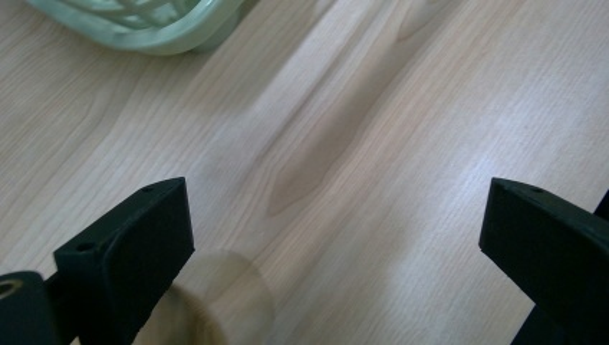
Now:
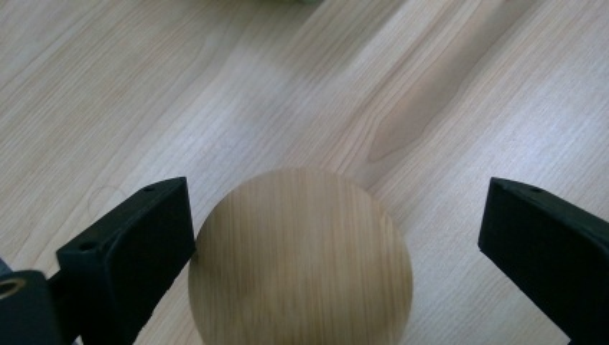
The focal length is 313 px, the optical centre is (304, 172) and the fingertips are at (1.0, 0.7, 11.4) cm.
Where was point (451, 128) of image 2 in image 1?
[351, 174]
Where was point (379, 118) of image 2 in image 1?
[278, 168]
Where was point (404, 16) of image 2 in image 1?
[299, 60]
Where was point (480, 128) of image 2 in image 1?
[380, 172]
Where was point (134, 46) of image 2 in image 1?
[18, 106]
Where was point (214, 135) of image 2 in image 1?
[107, 198]
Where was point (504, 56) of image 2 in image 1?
[399, 97]
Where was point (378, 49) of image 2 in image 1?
[274, 96]
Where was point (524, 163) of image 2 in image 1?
[426, 205]
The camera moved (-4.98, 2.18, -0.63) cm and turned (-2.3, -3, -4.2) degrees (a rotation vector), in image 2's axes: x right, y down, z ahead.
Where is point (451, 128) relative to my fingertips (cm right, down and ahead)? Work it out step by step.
Match in image 1: (351, 174)
Lens distortion: small
With the camera's turn undone = (351, 174) rotated by (2.3, 3, 4.2) degrees = (368, 165)
Parallax in x = 368 - 451 = -83 px
Pixels from centre = 368 - 304 = 64 px
Depth = (focal length · move right - pixels from centre · move ahead) / parallax = (313 · (-4.98) - 64 · (-0.63)) / (-83) = (-1558.74 - (-40.32)) / (-83) = -1518.42 / (-83) = 18.3 cm
Right of the camera = (x - centre x) · depth / focal length = (451 - 304) · 18.3 / 313 = 8.6 cm
Down from the camera = (y - centre y) · depth / focal length = (128 - 172) · 18.3 / 313 = -2.6 cm
Offset = (right, down, depth) - fingertips = (8.6, -2.6, 18.3) - (1.0, 0.7, 11.4) = (7.6, -3.3, 6.9) cm
If I closed now, would that point be between the fingertips? no
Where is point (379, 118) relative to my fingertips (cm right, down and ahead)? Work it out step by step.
Match in image 1: (278, 168)
Lens distortion: small
With the camera's turn undone = (278, 168) rotated by (2.3, 3, 4.2) degrees = (295, 154)
Parallax in x = 295 - 379 = -84 px
Pixels from centre = 295 - 304 = -9 px
Depth = (focal length · move right - pixels from centre · move ahead) / parallax = (313 · (-4.98) - (-9) · (-0.63)) / (-84) = (-1558.74 - 5.67) / (-84) = -1564.41 / (-84) = 18.6 cm
Right of the camera = (x - centre x) · depth / focal length = (379 - 304) · 18.6 / 313 = 4.5 cm
Down from the camera = (y - centre y) · depth / focal length = (118 - 172) · 18.6 / 313 = -3.2 cm
Offset = (right, down, depth) - fingertips = (4.5, -3.2, 18.6) - (1.0, 0.7, 11.4) = (3.5, -3.9, 7.2) cm
If I closed now, would that point be between the fingertips? no
